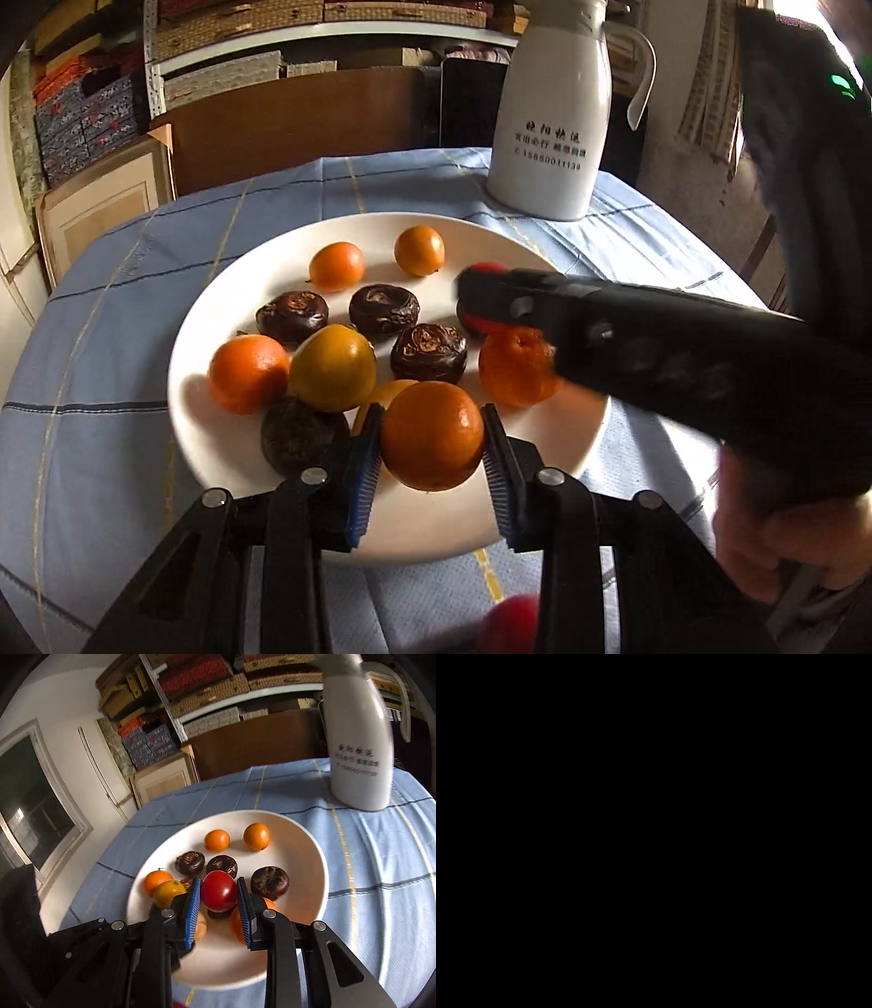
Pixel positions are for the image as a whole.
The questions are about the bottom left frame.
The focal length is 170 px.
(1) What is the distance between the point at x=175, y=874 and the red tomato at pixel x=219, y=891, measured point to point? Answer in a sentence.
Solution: The real-world distance between the point at x=175, y=874 and the red tomato at pixel x=219, y=891 is approximately 15.8 centimeters.
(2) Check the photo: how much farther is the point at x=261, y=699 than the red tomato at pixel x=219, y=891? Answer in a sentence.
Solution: The offset in depth of the point at x=261, y=699 relative to the red tomato at pixel x=219, y=891 is 64.4 centimeters.
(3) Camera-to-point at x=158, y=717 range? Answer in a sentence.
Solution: Measured from the camera, the point at x=158, y=717 is 112.8 centimeters away.
